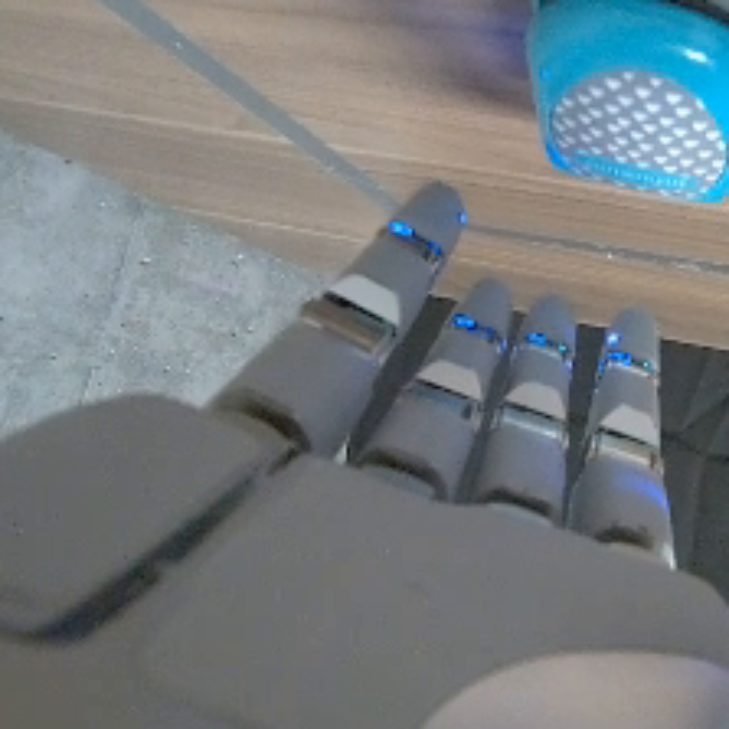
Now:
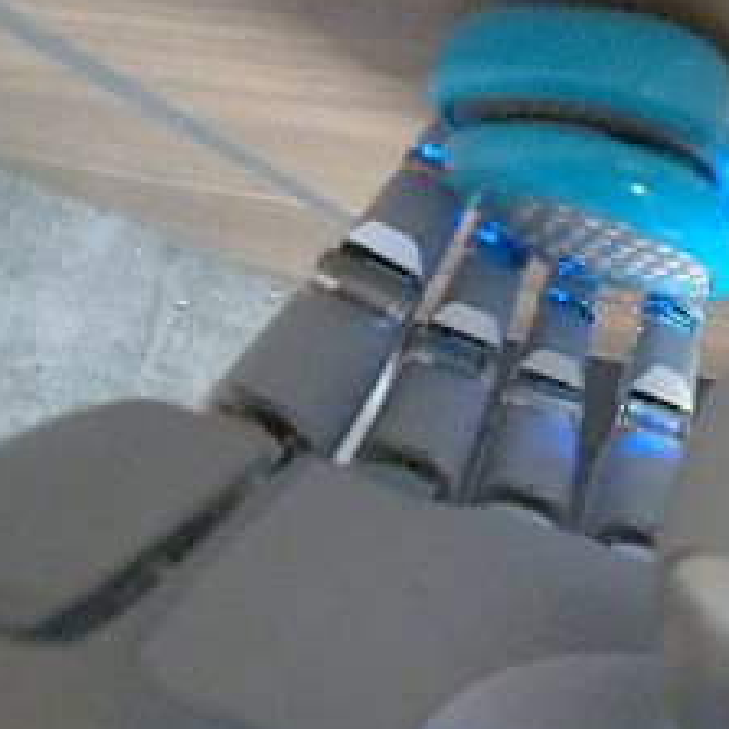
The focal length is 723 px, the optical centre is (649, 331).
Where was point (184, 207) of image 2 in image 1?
[160, 152]
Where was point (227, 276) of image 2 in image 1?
[191, 233]
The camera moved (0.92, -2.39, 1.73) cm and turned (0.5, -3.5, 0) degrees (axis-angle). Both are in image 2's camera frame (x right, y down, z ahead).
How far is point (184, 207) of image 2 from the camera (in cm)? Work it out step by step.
In image 1: (160, 152)
Lens distortion: small, but non-square pixels can throw off triangulation
Depth by eye ~ 37.1 cm
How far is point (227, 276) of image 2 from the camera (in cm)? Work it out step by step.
In image 1: (191, 233)
Lens distortion: small, but non-square pixels can throw off triangulation
Depth by eye ~ 55.0 cm
